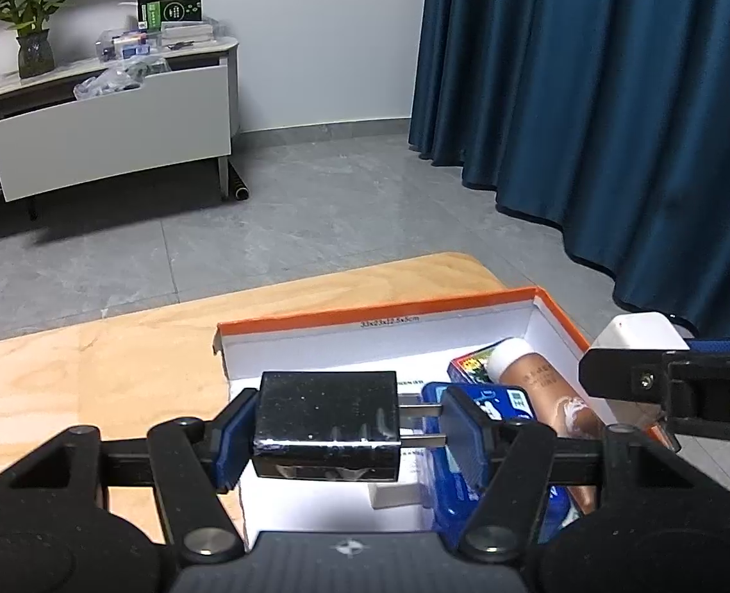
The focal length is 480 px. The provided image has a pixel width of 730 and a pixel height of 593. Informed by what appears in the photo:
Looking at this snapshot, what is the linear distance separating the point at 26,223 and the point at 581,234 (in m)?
1.574

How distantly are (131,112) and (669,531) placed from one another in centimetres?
115.3

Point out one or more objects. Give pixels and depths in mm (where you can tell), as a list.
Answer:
- light wooden table (2, 403): 256 mm
- black plug charger (327, 424): 138 mm
- blue case (502, 406)
- orange-rimmed white box (382, 313): 298 mm
- white charger (637, 339)
- white cap (511, 356): 268 mm

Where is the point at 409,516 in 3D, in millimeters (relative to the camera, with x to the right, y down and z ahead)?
(23, 114, 229)

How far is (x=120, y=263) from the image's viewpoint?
1034mm

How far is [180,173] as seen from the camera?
1.440m

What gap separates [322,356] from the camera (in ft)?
1.009

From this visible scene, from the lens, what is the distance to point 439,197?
4.679ft

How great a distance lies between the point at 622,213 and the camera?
3.429 ft

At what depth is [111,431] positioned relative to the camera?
0.256m

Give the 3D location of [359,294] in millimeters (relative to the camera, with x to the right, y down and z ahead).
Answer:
(-4, -2, 384)

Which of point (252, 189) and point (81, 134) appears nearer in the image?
point (81, 134)

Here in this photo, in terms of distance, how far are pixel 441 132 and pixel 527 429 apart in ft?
5.168

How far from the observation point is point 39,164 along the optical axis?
2.914 feet

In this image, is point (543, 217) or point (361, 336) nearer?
point (361, 336)

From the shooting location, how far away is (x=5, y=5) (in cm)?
78.9

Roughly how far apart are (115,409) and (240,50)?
1435mm

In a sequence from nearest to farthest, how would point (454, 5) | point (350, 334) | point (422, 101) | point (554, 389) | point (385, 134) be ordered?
point (554, 389)
point (350, 334)
point (454, 5)
point (422, 101)
point (385, 134)
